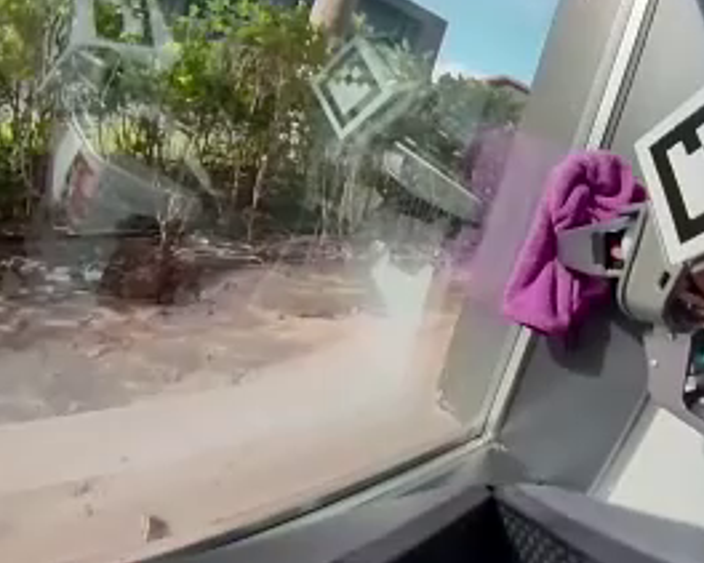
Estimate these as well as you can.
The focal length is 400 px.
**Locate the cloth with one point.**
(545,286)

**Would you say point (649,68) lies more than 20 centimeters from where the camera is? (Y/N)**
Y

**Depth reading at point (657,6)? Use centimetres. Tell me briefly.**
Approximately 23.4 centimeters.

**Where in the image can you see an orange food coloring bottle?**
There isn't an orange food coloring bottle in this view.

